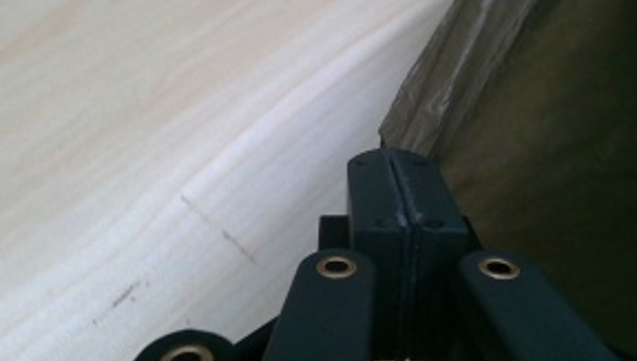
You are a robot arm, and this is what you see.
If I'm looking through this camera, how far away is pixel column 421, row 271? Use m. 0.082m
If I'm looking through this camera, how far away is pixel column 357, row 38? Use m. 0.267m
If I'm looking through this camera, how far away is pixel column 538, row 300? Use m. 0.063m
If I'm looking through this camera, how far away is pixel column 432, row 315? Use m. 0.083m
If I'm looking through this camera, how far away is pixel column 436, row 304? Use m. 0.082m
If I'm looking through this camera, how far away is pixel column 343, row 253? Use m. 0.077m
